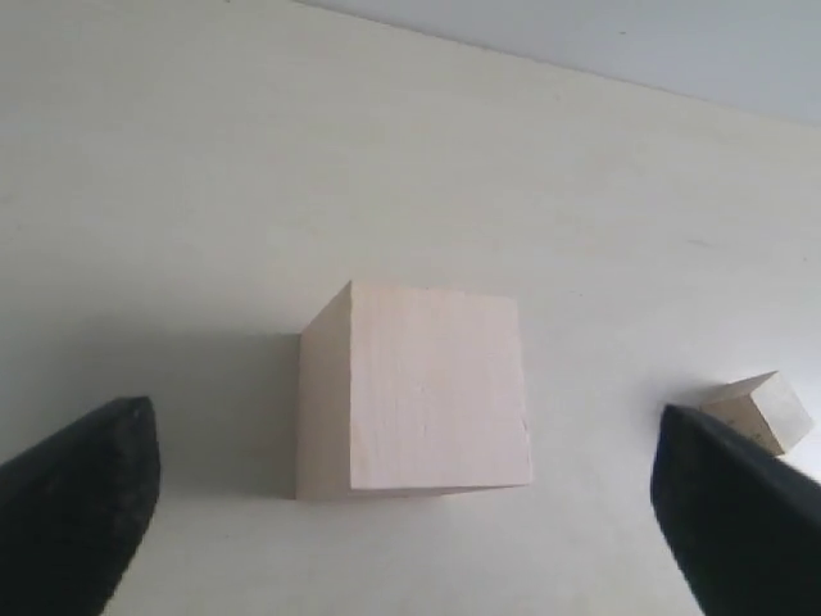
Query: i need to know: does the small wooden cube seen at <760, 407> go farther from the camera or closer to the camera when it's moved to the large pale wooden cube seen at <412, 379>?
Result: closer
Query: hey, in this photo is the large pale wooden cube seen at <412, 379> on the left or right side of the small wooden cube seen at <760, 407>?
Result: left
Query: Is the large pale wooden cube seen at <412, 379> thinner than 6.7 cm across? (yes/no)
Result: no
